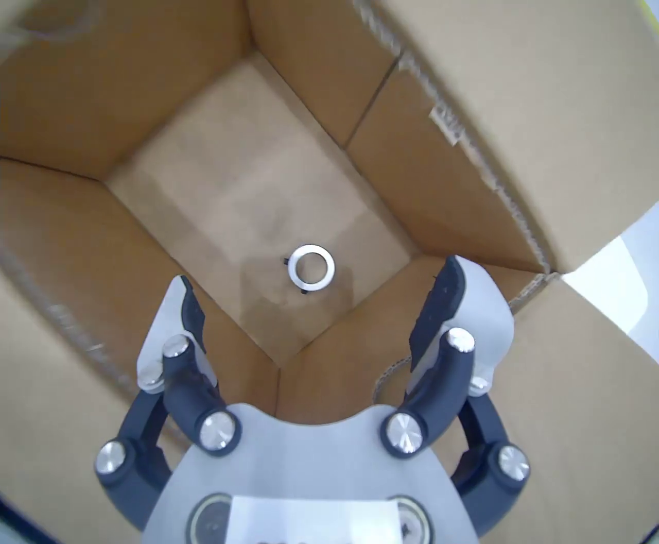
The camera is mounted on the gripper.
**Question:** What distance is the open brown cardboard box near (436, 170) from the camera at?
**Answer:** Approx. 160 millimeters.

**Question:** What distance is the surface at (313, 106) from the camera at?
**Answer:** Approx. 244 millimeters.

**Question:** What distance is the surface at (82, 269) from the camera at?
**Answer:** Approx. 159 millimeters.

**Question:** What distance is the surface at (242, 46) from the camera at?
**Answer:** Approx. 233 millimeters.

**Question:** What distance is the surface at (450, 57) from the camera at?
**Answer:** Approx. 113 millimeters.

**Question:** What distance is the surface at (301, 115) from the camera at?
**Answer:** Approx. 258 millimeters.

